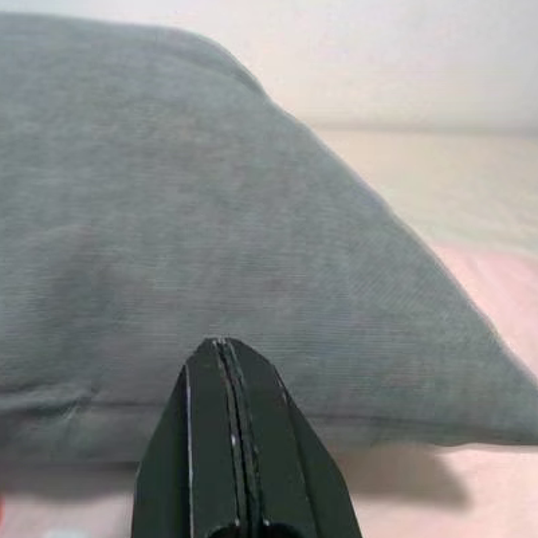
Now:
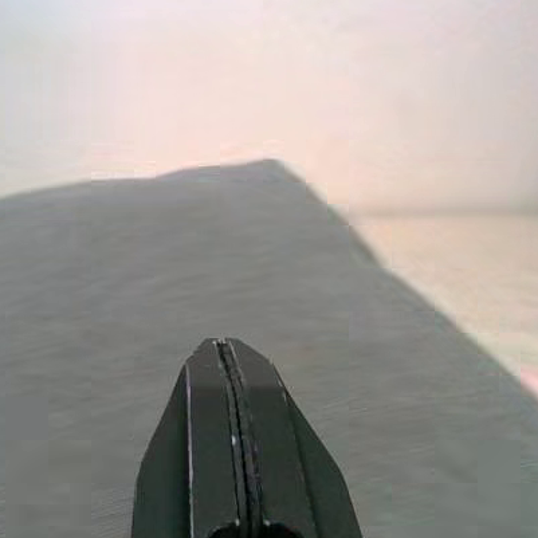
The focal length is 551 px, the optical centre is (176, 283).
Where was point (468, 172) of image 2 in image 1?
[480, 86]
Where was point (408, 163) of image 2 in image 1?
[421, 71]
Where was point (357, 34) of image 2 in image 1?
out of view
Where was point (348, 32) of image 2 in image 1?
out of view
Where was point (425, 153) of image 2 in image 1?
[440, 62]
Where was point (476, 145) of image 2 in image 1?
[493, 57]
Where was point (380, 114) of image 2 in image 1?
[399, 15]
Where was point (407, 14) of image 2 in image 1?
out of view
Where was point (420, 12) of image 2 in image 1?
out of view
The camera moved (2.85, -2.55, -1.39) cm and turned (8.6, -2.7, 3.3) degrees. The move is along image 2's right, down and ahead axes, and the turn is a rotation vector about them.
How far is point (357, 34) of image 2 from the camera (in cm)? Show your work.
Same point in image 1: out of view, so can't triangulate
Depth by eye ≈ 76.8 cm
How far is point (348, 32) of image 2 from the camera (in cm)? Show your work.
Same point in image 1: out of view, so can't triangulate
Depth by eye ≈ 76.7 cm
